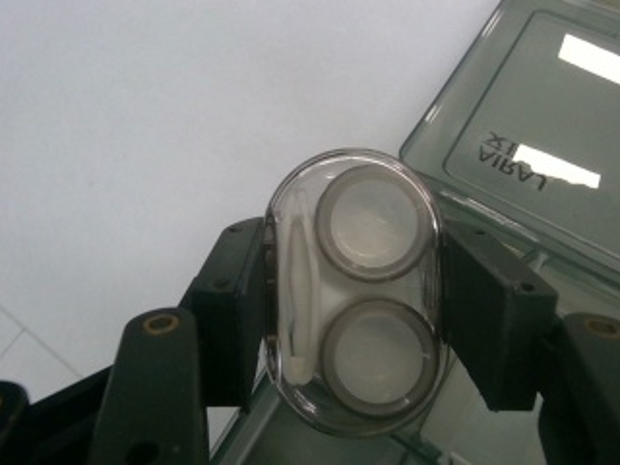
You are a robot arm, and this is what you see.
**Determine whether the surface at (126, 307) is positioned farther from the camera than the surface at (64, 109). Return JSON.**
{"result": false}

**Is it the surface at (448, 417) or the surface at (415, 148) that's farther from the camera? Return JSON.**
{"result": "surface at (415, 148)"}

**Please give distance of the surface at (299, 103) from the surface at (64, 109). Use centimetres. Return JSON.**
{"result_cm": 11.1}

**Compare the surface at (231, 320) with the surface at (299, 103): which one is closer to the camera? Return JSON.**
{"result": "surface at (231, 320)"}

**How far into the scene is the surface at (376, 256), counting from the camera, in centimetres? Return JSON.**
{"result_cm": 8.2}

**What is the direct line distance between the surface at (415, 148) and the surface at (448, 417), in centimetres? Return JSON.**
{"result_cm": 10.2}

